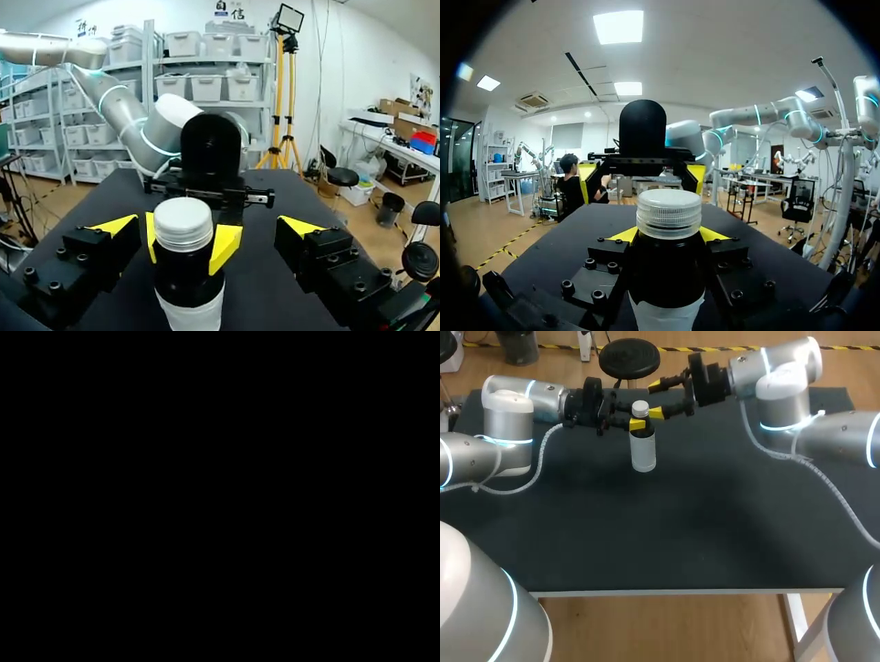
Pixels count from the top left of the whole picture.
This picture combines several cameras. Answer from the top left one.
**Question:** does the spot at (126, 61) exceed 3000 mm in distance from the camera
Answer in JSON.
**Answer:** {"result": false}

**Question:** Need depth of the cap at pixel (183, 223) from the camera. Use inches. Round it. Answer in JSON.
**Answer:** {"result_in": 4}

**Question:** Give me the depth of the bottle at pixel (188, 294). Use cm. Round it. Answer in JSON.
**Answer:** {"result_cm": 12}

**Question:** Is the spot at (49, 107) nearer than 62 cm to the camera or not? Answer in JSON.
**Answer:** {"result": false}

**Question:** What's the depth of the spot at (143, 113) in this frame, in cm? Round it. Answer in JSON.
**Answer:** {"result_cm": 41}

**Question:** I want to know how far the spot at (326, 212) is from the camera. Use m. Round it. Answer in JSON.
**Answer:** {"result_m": 0.43}

